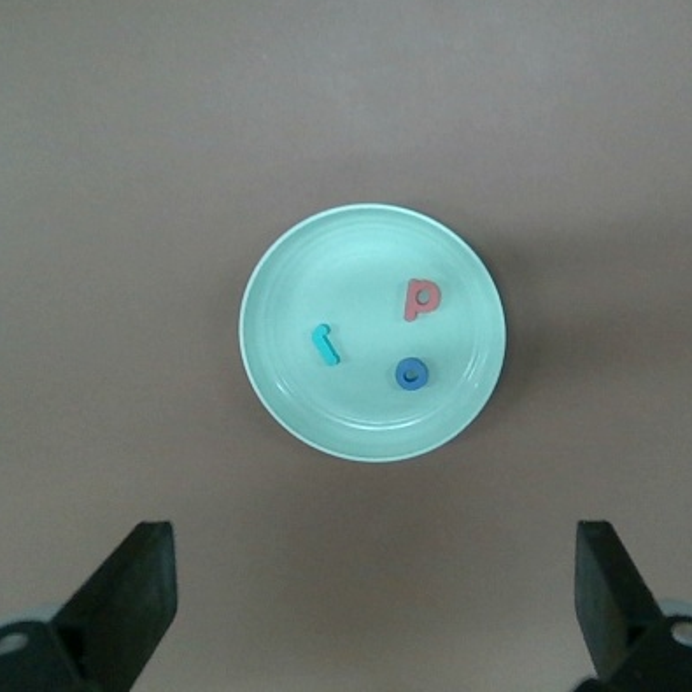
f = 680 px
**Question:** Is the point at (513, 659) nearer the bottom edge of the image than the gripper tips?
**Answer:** Yes.

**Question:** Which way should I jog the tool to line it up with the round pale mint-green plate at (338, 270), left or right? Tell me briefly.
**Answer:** Going by the photo, left.

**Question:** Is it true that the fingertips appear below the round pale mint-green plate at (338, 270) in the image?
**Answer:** Yes.

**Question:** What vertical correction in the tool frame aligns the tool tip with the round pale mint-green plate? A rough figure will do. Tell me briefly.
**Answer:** About 0.04 m up.

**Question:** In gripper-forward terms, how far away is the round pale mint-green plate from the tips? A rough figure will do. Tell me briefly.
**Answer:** About 0.35 m.

